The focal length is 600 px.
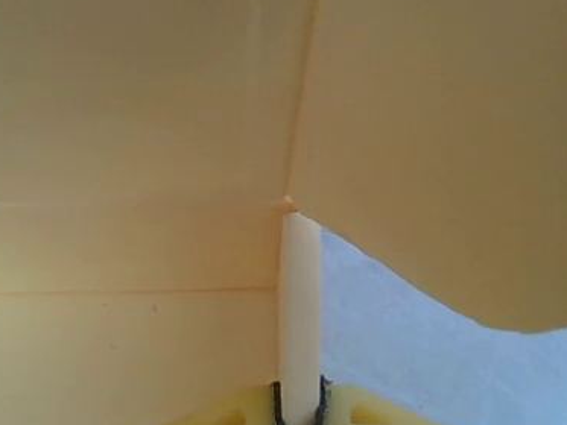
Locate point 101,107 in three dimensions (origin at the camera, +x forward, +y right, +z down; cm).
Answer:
(8.3, -2.5, -1.5)

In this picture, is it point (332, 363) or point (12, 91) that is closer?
point (12, 91)

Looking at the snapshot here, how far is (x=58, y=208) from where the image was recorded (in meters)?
0.103

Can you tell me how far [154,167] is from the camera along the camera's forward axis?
0.094 meters

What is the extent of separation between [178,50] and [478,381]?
9.8 cm

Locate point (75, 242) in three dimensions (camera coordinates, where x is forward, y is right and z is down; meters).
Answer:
(0.113, -0.039, 0.006)

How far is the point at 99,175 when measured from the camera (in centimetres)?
9.6

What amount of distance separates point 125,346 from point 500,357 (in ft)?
0.268

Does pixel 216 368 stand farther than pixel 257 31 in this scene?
Yes

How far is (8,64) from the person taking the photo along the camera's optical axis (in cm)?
7.6

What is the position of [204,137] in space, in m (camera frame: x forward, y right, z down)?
(0.088, -0.012, -0.011)

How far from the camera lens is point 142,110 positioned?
83 mm

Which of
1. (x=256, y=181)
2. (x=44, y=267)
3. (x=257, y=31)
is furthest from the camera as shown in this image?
(x=44, y=267)

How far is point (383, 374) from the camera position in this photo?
0.129 m

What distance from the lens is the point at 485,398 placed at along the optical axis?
131mm

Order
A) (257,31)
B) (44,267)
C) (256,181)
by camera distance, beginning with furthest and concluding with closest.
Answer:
(44,267) > (256,181) > (257,31)

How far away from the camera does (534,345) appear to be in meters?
0.134

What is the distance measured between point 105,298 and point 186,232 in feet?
0.100

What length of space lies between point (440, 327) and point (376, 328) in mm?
15

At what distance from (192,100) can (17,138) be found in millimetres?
28

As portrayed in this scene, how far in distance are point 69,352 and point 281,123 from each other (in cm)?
7.2

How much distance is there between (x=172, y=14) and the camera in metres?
0.070
